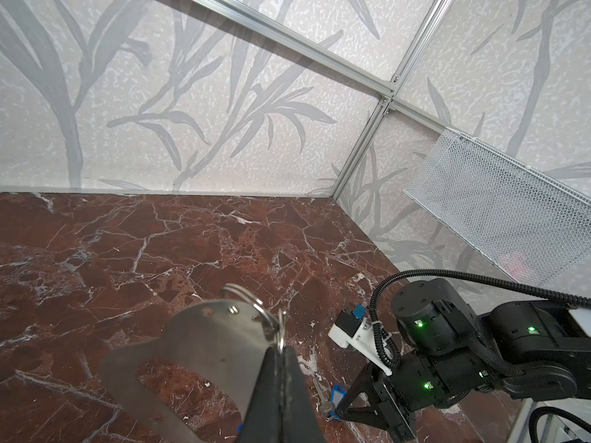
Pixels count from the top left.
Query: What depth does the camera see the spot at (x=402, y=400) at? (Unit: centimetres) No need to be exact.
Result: Roughly 32 centimetres from the viewpoint.
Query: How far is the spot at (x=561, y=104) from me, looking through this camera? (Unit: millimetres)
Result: Roughly 569 millimetres from the viewpoint.
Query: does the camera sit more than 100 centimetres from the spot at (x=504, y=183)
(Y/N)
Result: N
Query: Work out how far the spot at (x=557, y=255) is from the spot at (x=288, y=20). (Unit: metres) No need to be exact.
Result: Roughly 0.74 metres.
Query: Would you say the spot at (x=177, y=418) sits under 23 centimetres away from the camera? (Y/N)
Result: N
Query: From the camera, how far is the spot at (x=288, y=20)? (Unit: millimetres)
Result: 541 millimetres, roughly.
